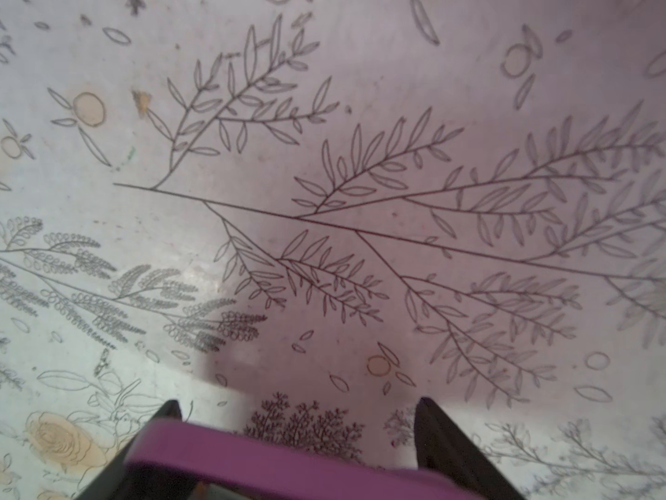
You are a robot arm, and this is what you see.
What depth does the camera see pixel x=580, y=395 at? 10.5 centimeters
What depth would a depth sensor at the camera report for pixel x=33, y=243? 8.7 centimeters
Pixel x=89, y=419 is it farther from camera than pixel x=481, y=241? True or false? True
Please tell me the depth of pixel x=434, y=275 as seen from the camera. 9.1 centimeters
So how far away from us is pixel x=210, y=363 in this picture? 10.2 centimeters
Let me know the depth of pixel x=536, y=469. 11.5 centimeters
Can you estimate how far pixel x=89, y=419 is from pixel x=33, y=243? 6.7 centimeters
